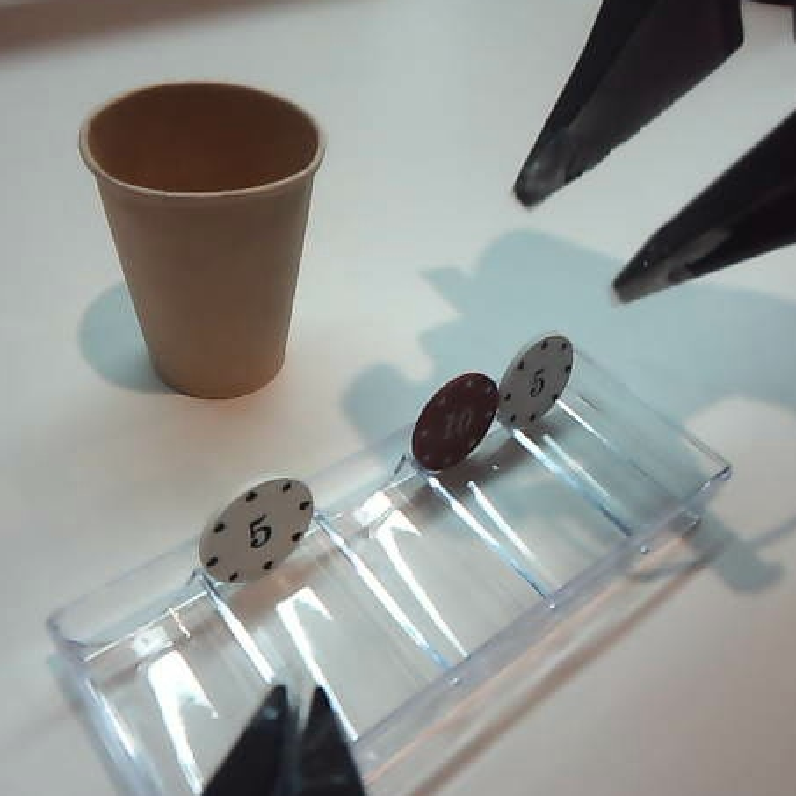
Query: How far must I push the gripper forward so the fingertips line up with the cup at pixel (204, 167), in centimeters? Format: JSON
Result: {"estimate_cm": 22.6}
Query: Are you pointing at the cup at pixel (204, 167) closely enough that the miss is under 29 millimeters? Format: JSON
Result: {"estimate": false}
